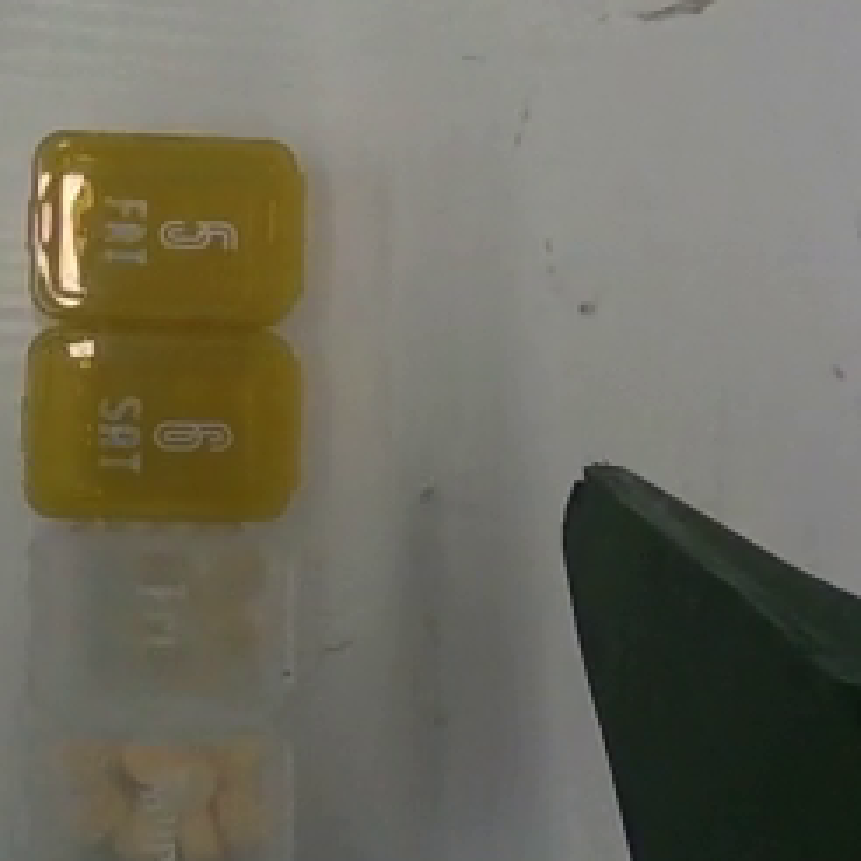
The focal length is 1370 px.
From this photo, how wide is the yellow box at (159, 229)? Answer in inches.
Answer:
1.1 inches
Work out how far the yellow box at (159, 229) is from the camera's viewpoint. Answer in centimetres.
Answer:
20.3 centimetres
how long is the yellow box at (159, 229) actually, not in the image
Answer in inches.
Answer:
1.6 inches
